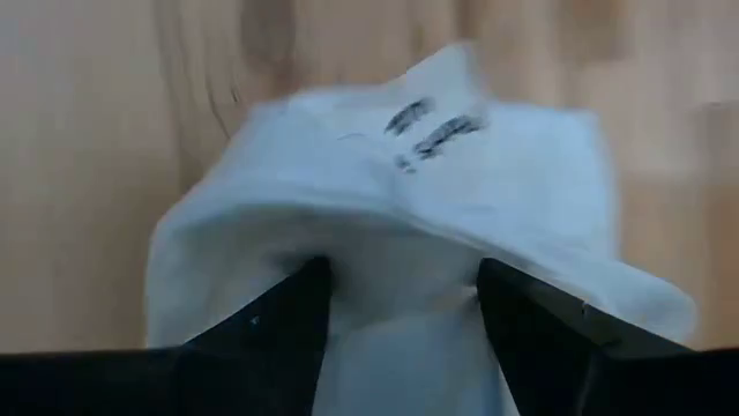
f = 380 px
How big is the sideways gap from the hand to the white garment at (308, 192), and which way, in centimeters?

2.5 left

